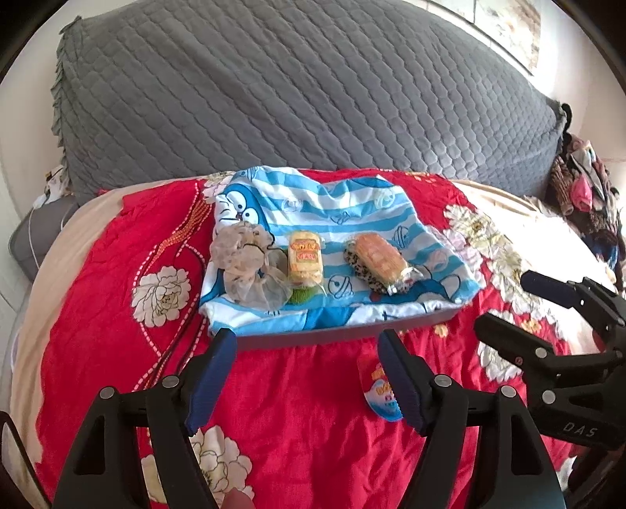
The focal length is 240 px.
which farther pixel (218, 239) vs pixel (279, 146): Pixel (279, 146)
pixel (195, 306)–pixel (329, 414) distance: 20 cm
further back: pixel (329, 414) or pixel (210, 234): Pixel (210, 234)
